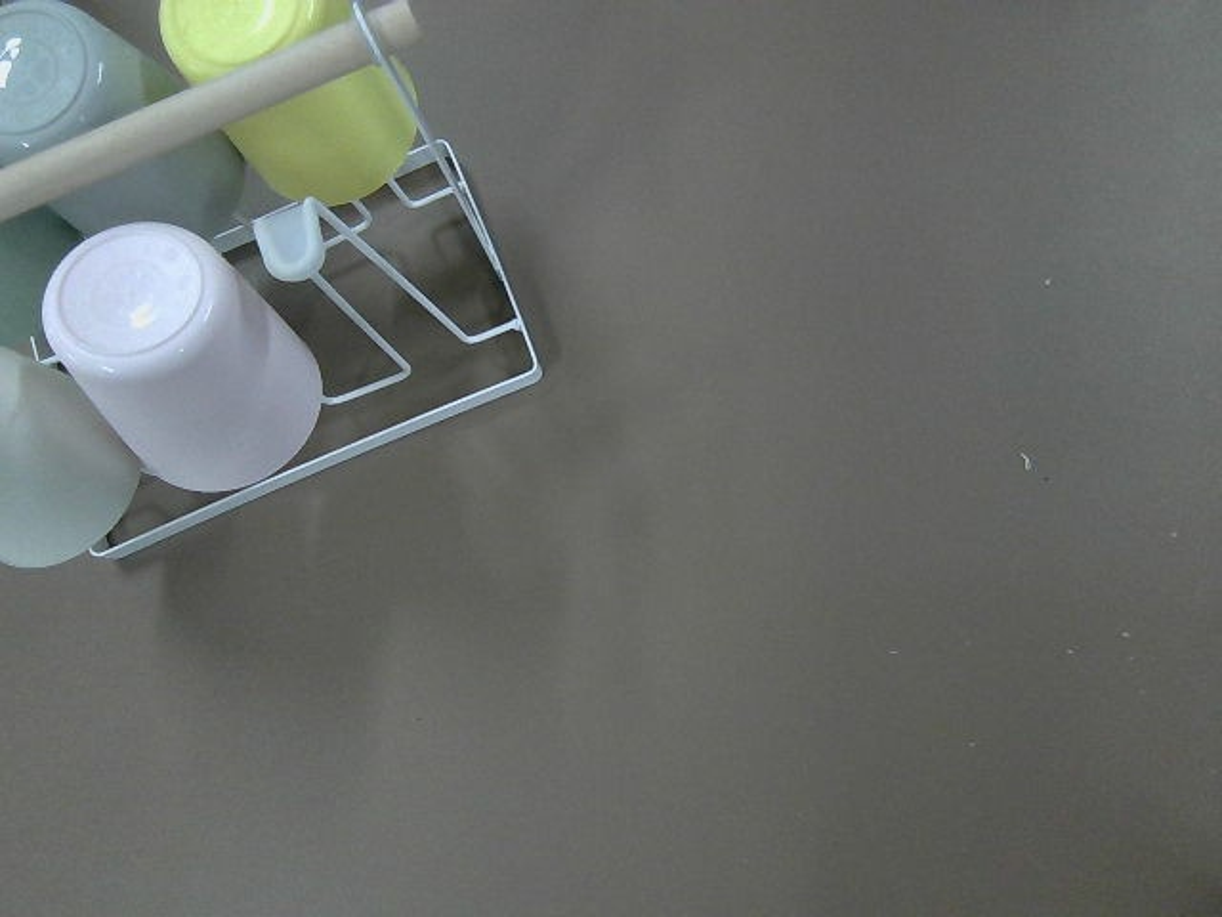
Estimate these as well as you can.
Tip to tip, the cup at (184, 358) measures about 0.100 meters.
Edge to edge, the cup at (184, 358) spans 0.062 meters.
